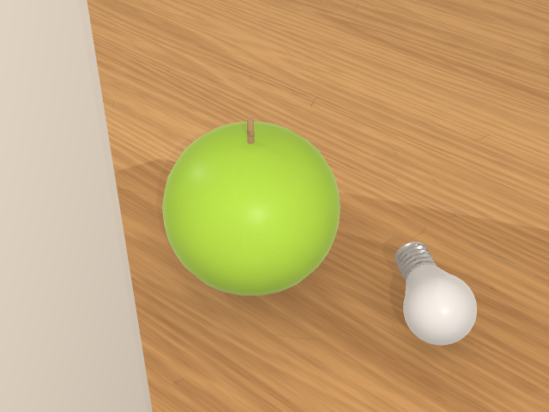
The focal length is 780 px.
### What distance is pixel (156, 388) from the camera at? Don't use digits.
Twenty-eight centimetres.

### What distance is the bulb at (434, 298) from the camera at? Don't use digits.
Twenty-eight centimetres.

### What distance is pixel (281, 156) from the camera at? Don't use digits.
Twenty-eight centimetres.

### What distance is pixel (183, 260) from the camera at? Don't use digits.
Twenty-nine centimetres.

### What distance is pixel (389, 315) from the camera at? Don't use digits.
Thirty-one centimetres.

### What distance is pixel (131, 342) from the camera at? Don't use digits.
Twenty centimetres.

